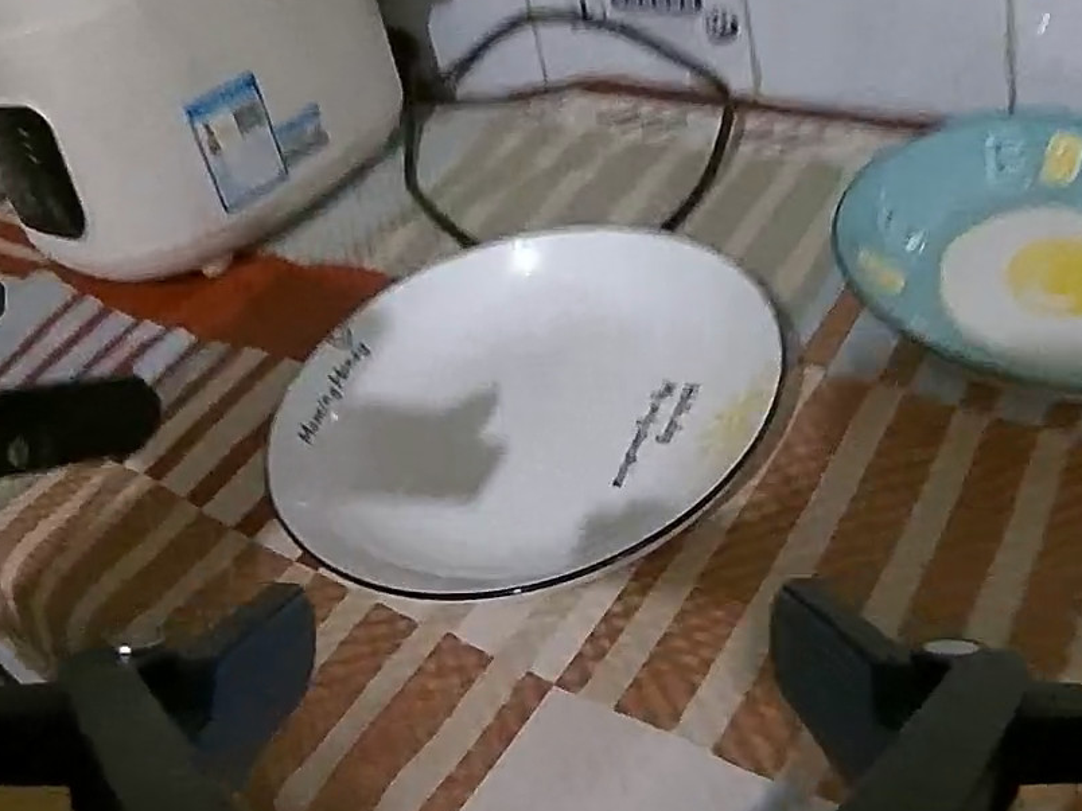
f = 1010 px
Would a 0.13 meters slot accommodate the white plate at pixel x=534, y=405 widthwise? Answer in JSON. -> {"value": false}
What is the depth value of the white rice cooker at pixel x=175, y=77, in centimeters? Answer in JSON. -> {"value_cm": 48.7}
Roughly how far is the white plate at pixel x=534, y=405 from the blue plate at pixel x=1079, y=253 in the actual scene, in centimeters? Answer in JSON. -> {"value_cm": 24.6}
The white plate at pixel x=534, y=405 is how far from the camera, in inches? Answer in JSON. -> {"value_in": 16.1}
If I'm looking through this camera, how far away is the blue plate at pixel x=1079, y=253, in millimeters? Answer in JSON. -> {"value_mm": 388}
